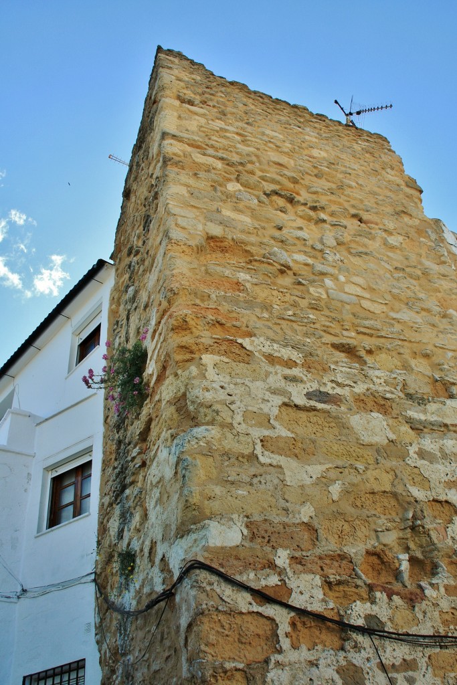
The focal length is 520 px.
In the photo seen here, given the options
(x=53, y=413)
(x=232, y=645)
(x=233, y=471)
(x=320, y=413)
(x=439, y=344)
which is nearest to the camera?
(x=232, y=645)

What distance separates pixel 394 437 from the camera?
8.93 feet

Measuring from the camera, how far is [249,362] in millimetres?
2676

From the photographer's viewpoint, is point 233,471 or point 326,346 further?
point 326,346

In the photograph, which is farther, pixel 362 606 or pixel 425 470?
pixel 425 470

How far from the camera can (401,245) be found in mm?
4227

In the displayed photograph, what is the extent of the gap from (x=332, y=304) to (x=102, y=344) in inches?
99.3

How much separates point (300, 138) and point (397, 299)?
199 cm

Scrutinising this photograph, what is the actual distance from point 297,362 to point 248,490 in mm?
860

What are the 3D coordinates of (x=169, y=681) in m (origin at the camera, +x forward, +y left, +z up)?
(1.93, 0.22, -1.26)

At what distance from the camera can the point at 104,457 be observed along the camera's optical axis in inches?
161

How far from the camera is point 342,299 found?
3420mm

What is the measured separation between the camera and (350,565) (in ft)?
7.11

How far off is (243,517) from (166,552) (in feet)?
1.22

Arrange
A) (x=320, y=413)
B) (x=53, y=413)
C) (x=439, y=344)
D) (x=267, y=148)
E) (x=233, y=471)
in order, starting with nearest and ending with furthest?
1. (x=233, y=471)
2. (x=320, y=413)
3. (x=439, y=344)
4. (x=267, y=148)
5. (x=53, y=413)

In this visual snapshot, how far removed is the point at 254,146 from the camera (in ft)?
14.2

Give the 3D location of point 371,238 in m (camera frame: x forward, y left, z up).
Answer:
(4.13, -1.13, 0.82)

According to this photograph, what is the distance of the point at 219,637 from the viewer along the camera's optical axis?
1785 mm

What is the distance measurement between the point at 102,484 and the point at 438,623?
8.32 ft

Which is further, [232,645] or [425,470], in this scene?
[425,470]

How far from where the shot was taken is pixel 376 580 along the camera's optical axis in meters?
2.19

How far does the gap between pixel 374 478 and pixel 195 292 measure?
1339 mm

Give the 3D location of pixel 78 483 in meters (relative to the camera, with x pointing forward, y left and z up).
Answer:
(4.60, 1.32, -1.24)
